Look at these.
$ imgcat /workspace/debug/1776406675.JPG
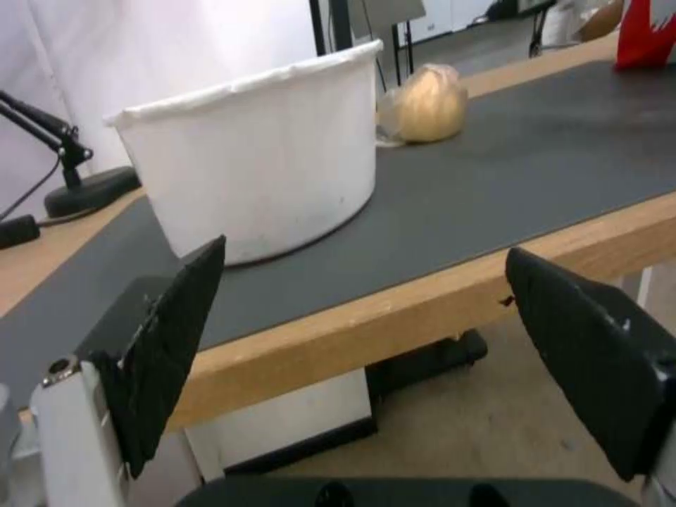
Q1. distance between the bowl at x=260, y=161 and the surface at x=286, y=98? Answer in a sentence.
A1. The straight-line distance between the bowl at x=260, y=161 and the surface at x=286, y=98 is 3.6 centimeters.

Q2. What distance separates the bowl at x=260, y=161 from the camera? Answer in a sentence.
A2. Looking through the camera, the bowl at x=260, y=161 is about 23.0 centimeters away.

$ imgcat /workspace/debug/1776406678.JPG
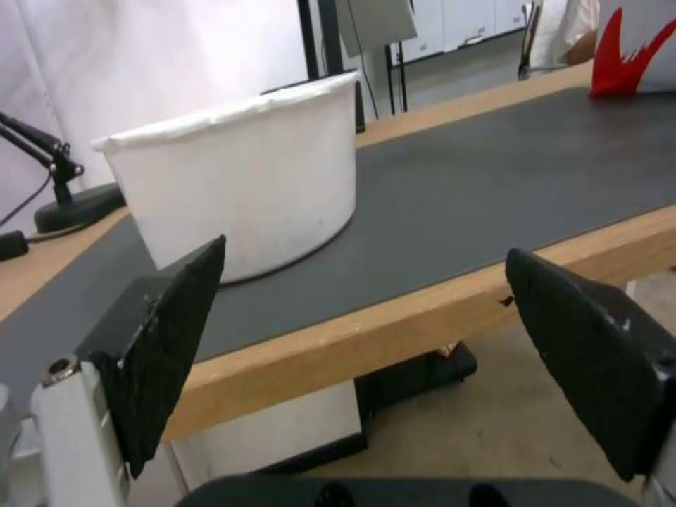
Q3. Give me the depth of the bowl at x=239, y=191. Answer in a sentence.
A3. Seen from the camera, the bowl at x=239, y=191 lies at a depth of 24.2 centimeters.

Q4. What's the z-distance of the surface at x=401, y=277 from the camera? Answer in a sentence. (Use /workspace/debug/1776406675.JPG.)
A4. Measured from the camera, the surface at x=401, y=277 is 21.4 centimeters away.

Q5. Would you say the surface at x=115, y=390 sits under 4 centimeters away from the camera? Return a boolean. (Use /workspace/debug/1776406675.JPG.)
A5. False

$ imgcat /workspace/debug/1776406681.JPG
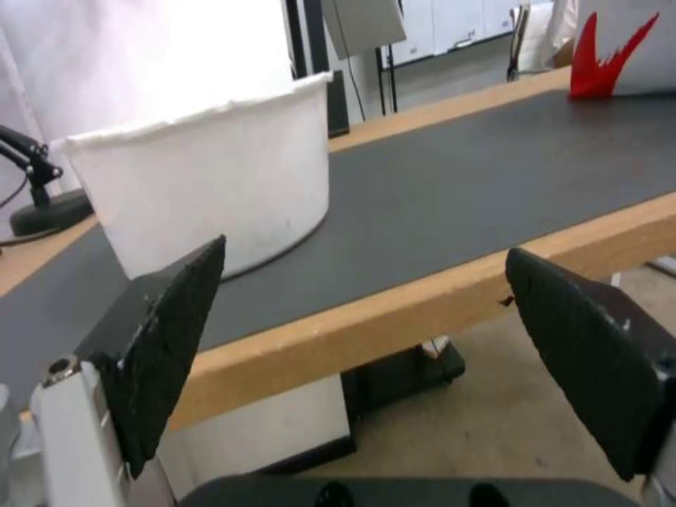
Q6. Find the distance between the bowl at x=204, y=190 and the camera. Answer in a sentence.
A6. In camera coordinates, the bowl at x=204, y=190 has a depth of 23.8 centimeters.

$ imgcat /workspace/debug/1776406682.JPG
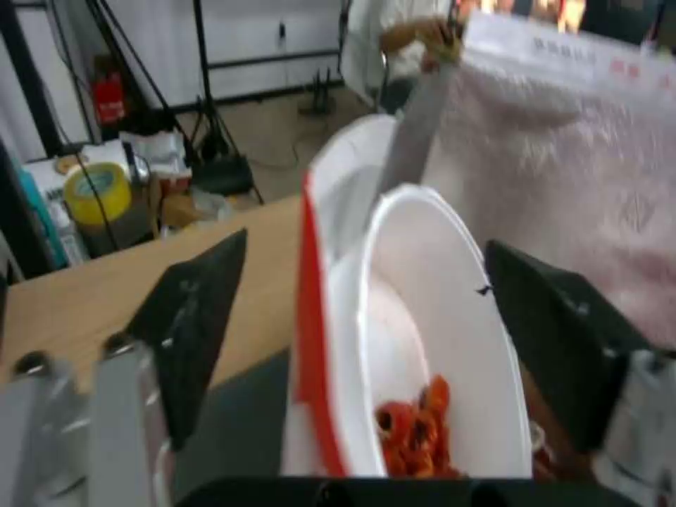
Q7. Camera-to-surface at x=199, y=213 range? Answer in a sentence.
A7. From the lens, the surface at x=199, y=213 is about 165.6 centimeters away.

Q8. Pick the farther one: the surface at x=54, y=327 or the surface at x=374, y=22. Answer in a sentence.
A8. Of the two, the surface at x=54, y=327 and the surface at x=374, y=22, the farther is the surface at x=374, y=22.

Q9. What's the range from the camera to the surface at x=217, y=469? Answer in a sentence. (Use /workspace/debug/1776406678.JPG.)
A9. The estimated depth of the surface at x=217, y=469 from the camera is 106.0 centimeters.

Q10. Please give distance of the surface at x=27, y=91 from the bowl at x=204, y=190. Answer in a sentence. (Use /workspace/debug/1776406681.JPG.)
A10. The estimated distance from the bowl at x=204, y=190 to the surface at x=27, y=91 is 78.6 centimeters.

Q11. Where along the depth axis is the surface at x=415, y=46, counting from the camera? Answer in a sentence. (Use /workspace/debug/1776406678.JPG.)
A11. Seen from the camera, the surface at x=415, y=46 lies at a depth of 277.9 centimeters.

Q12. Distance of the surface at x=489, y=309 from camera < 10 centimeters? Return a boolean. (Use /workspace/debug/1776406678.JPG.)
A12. False

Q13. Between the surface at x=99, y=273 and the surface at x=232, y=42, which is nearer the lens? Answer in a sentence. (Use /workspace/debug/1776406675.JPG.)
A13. In the comparison between the surface at x=232, y=42 and the surface at x=99, y=273, the closer to the camera is the surface at x=99, y=273.

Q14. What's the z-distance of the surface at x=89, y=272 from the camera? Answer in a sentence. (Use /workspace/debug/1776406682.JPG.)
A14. The surface at x=89, y=272 appears at a camera distance of 52.9 centimeters.

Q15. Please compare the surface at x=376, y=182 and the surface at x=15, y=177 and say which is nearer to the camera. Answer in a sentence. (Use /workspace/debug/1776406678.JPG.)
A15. Looking at the surface at x=376, y=182 and the surface at x=15, y=177, the camera sits closer to the surface at x=376, y=182.

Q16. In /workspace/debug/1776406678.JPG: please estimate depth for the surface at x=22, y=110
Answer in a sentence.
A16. Relative to the camera, the surface at x=22, y=110 sits at a depth of 72.4 centimeters.

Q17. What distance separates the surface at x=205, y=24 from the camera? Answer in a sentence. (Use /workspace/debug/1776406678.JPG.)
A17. Measured from the camera, the surface at x=205, y=24 is 75.1 centimeters away.

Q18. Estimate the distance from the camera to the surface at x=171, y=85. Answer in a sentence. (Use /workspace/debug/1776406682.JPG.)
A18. The surface at x=171, y=85 has a depth from the camera of 252.5 centimeters.

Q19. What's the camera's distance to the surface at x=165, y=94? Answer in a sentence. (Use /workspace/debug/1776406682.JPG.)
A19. The surface at x=165, y=94 sits 252.8 centimeters from the camera.

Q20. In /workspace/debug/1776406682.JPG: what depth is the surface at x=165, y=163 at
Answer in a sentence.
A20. The picture puts the surface at x=165, y=163 at a depth of 173.4 centimeters.

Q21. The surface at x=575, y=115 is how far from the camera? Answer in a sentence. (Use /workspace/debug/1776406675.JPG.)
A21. The estimated depth of the surface at x=575, y=115 from the camera is 37.6 centimeters.

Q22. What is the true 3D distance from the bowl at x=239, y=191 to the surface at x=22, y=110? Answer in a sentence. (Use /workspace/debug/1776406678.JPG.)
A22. The actual distance between the bowl at x=239, y=191 and the surface at x=22, y=110 is close to 79.9 centimeters.

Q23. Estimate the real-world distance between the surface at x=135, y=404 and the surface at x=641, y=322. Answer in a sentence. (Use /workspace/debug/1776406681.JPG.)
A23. The direct distance between the surface at x=135, y=404 and the surface at x=641, y=322 works out to 11.6 centimeters.

